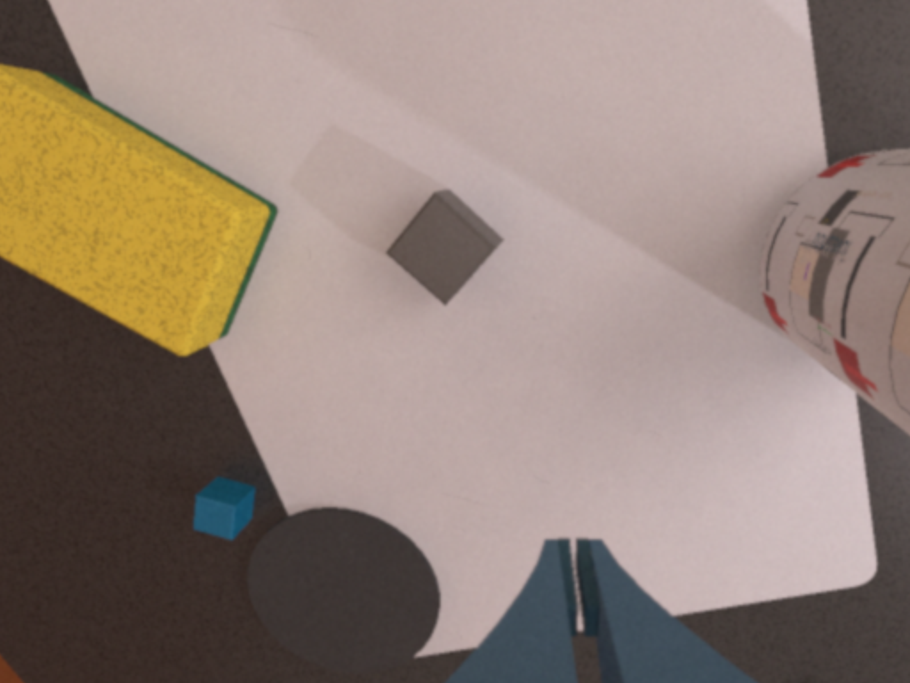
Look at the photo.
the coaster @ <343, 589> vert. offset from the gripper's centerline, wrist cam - down by 0.13 m
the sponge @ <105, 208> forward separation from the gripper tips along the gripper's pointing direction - 0.12 m
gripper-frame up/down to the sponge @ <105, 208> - up by 0.05 m
